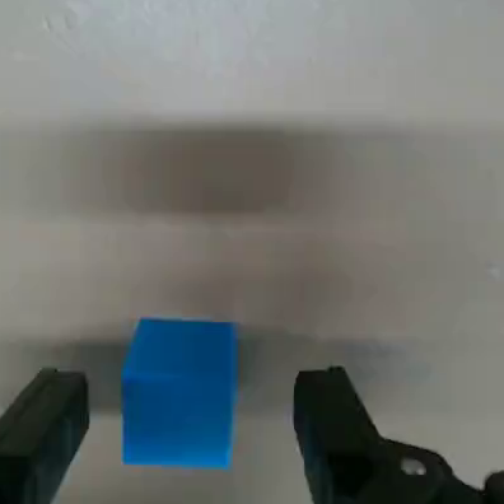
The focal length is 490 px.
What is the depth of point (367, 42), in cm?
15.2
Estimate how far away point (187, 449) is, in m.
0.148
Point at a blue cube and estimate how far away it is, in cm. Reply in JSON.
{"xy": [181, 392], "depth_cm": 14.4}
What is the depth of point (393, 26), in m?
0.151
